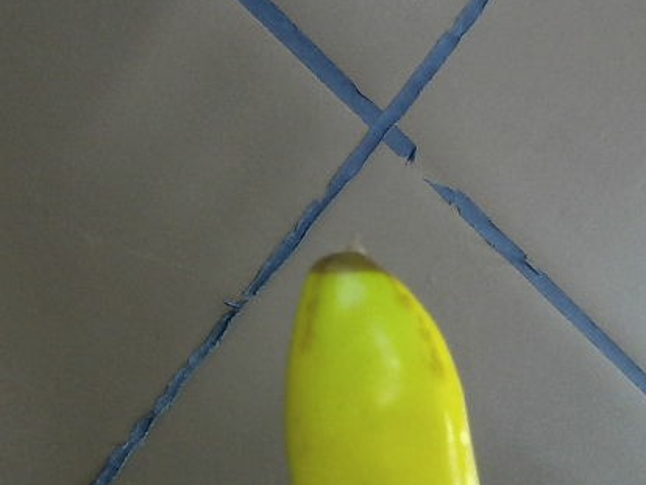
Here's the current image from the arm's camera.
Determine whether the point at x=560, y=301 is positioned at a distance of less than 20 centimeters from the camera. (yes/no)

No.

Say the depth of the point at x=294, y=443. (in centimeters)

Its depth is about 17.0 centimeters.

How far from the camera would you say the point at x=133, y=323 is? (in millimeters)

The depth is 326 millimeters.

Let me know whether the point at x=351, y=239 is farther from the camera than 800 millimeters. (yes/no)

No.

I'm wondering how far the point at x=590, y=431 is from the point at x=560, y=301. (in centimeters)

Somewhere around 10.3 centimeters.

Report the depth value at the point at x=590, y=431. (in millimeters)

Roughly 475 millimeters.

